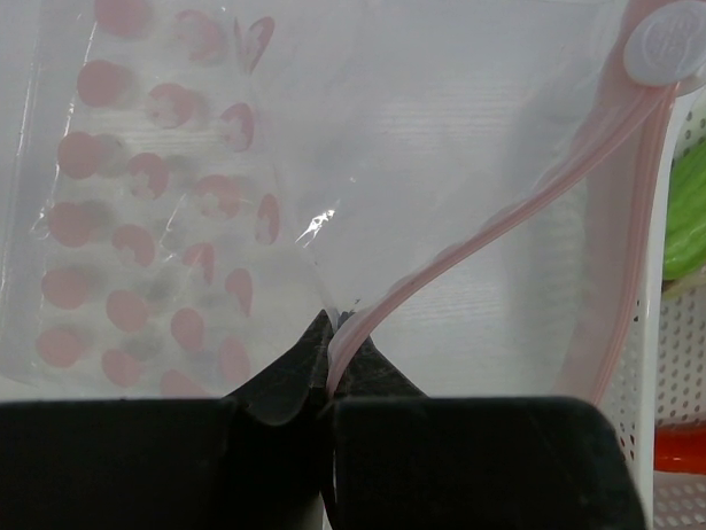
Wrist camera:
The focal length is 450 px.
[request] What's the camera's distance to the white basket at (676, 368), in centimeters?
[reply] Approximately 33.7 centimeters.
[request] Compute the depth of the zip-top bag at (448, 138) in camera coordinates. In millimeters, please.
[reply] Approximately 284 millimeters.
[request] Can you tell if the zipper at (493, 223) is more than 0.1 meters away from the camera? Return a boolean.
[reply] True
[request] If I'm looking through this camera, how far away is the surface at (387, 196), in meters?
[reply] Approximately 0.289 meters.
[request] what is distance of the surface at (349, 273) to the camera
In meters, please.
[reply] Approximately 0.297 meters.
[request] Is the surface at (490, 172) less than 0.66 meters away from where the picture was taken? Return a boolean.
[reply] True
